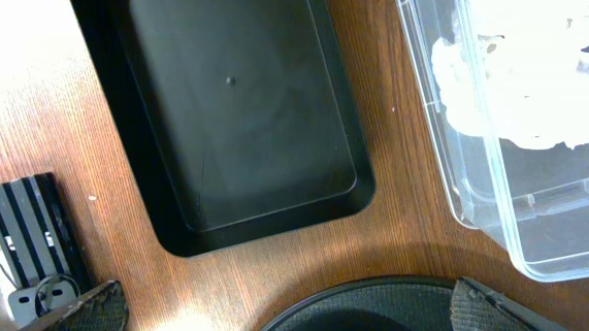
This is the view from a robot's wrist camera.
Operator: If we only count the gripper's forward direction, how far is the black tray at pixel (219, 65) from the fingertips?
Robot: 9.4 inches
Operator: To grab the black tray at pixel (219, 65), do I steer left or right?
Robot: left
